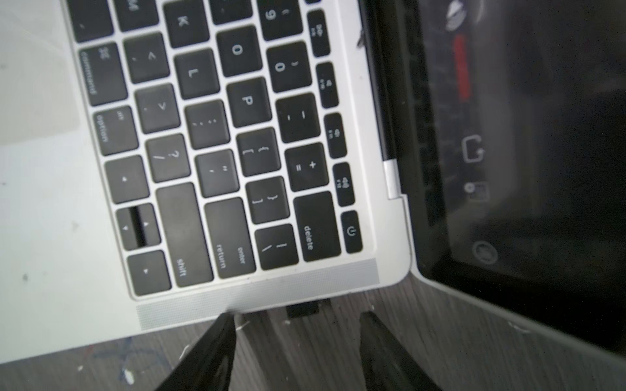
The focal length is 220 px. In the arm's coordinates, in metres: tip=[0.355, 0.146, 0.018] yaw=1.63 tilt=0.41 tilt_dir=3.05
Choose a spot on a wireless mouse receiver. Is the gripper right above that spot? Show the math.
Wireless mouse receiver: at (302, 309)
Spot straight below the gripper: (302, 317)
Error right in the image: about 0.000 m
Error up in the image: about 0.004 m
Image right, in the arm's axes = (cos(yaw), sin(yaw)) = (cos(1.63), sin(1.63)) = (-0.059, 0.998)
Image up, in the arm's axes = (-sin(yaw), cos(yaw)) = (-0.998, -0.059)
Move = error right * image right + error up * image up = 0.000 * (-0.059, 0.998) + 0.004 * (-0.998, -0.059) = (-0.004, 0.000) m
Target = tip + move = (0.355, 0.146) + (-0.004, 0.000) = (0.351, 0.146) m
Length of the move = sqrt((-0.004)^2 + 0.000^2) = 0.004 m
Lined up (within 0.02 m)? 0.004 < 0.02, so yes
